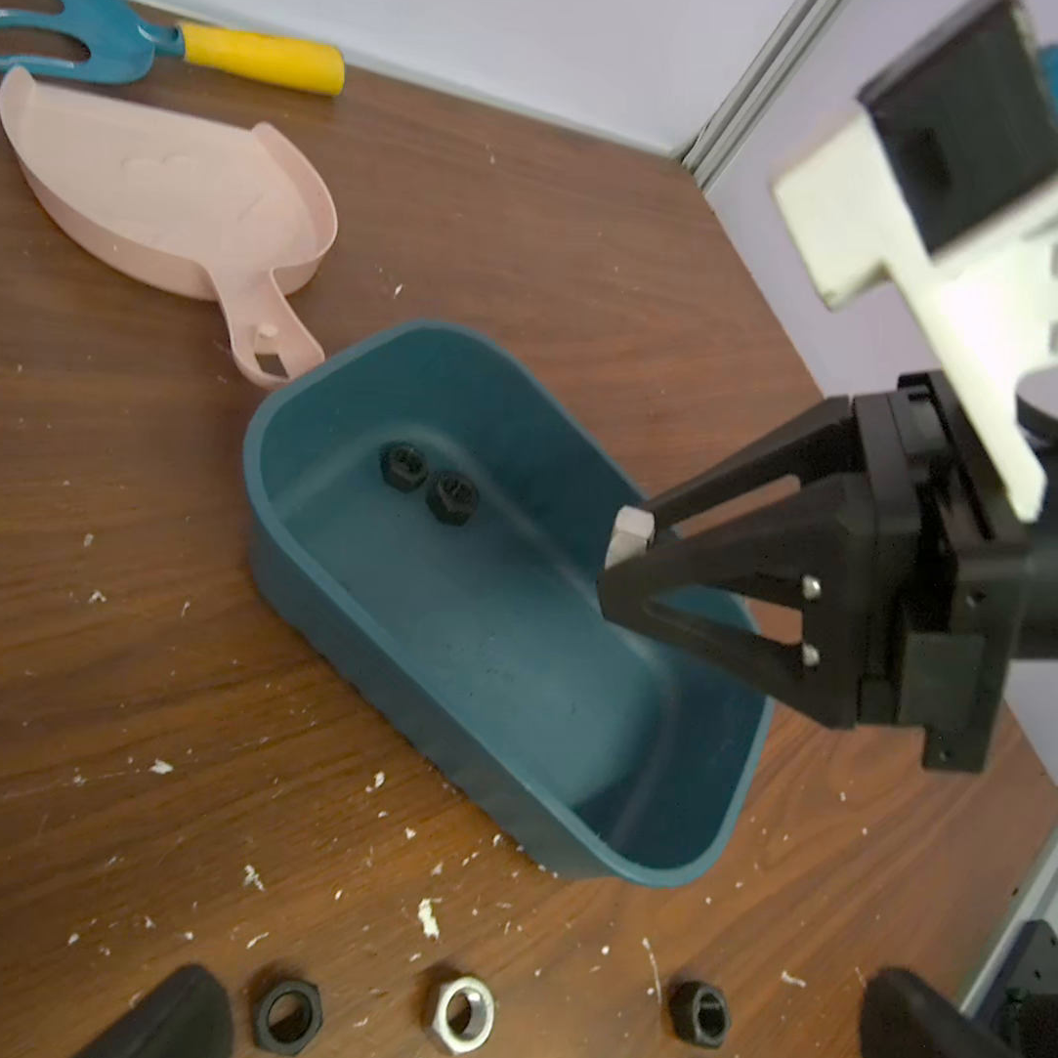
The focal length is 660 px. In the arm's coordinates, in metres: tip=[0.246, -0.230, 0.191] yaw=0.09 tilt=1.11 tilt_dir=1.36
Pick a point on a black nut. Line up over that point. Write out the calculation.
Black nut: at (290, 1014)
Going straight down, the gripper lands at: (278, 1020)
Error right in the image ~ 0.003 m
Error up in the image ~ 0.002 m
Image right, in the arm's axes = (cos(yaw), sin(yaw)) = (cos(0.09), sin(0.09)) = (0.996, 0.090)
Image up, in the arm's axes = (-sin(yaw), cos(yaw)) = (-0.090, 0.996)
Move = error right * image right + error up * image up = 0.003 * (0.996, 0.090) + 0.002 * (-0.090, 0.996) = (0.003, 0.002) m
New position = tip + move = (0.246, -0.230) + (0.003, 0.002) = (0.249, -0.228) m
Distance to move = sqrt(0.003**2 + 0.002**2) = 0.004 m
Lined up already (within 0.02 m)? 0.004 < 0.02, so yes
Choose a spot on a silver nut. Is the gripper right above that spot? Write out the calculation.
Silver nut: at (466, 1002)
Going straight down, the gripper lands at: (278, 1020)
Error right in the image ~ 0.070 m
Error up in the image ~ 0.007 m
Image right, in the arm's axes = (cos(yaw), sin(yaw)) = (cos(0.09), sin(0.09)) = (0.996, 0.090)
Image up, in the arm's axes = (-sin(yaw), cos(yaw)) = (-0.090, 0.996)
Move = error right * image right + error up * image up = 0.070 * (0.996, 0.090) + 0.007 * (-0.090, 0.996) = (0.069, 0.013) m
New position = tip + move = (0.246, -0.230) + (0.069, 0.013) = (0.315, -0.217) m
Distance to move = sqrt(0.069**2 + 0.013**2) = 0.070 m
Lined up (within 0.02 m)? 0.070 >= 0.02, so no
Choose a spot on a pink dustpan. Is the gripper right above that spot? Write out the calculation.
Pink dustpan: at (198, 204)
Going straight down, the gripper lands at: (278, 1020)
Error right in the image ~ -0.112 m
Error up in the image ~ 0.347 m
Image right, in the arm's axes = (cos(yaw), sin(yaw)) = (cos(0.09), sin(0.09)) = (0.996, 0.090)
Image up, in the arm's axes = (-sin(yaw), cos(yaw)) = (-0.090, 0.996)
Move = error right * image right + error up * image up = -0.112 * (0.996, 0.090) + 0.347 * (-0.090, 0.996) = (-0.143, 0.336) m
New position = tip + move = (0.246, -0.230) + (-0.143, 0.336) = (0.103, 0.106) m
Distance to move = sqrt((-0.143)**2 + 0.336**2) = 0.365 m
Lined up (within 0.02 m)? 0.365 >= 0.02, so no
